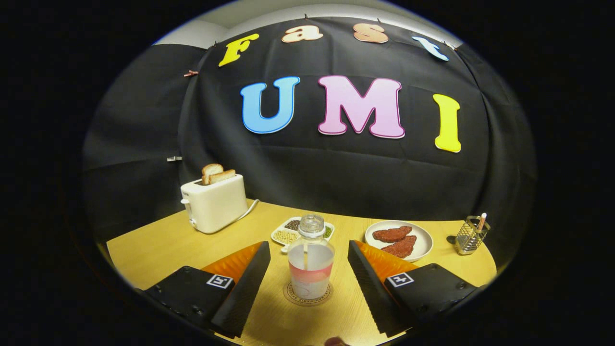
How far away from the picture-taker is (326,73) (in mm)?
528

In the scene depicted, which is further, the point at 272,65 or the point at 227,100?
the point at 227,100

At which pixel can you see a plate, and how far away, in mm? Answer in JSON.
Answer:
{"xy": [423, 245], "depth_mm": 305}

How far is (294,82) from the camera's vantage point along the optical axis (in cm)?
57.1

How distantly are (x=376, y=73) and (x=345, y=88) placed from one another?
176 millimetres

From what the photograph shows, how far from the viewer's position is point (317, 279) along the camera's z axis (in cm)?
15.4

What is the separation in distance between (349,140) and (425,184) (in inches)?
15.09

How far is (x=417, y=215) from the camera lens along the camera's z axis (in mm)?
562

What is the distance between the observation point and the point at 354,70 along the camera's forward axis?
1.626 ft

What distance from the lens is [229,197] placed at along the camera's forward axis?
453mm

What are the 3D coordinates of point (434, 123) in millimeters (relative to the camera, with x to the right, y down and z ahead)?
(508, -263, 462)

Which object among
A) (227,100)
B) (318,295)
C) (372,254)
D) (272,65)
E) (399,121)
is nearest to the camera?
(372,254)

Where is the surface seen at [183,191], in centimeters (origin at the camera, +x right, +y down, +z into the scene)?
(-38.1, 4.0, 35.2)

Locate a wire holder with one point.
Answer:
(471, 235)

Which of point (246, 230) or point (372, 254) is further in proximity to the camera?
point (246, 230)

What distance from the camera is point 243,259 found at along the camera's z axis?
0.102 metres

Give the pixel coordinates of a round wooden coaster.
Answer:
(309, 302)

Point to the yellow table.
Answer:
[158,245]

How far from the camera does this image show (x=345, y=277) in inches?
9.68

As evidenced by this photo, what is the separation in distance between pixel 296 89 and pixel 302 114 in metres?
0.145

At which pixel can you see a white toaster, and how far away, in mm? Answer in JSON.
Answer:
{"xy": [214, 202], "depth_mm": 393}

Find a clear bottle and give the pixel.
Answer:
[311,261]

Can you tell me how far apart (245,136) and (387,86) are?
692 mm
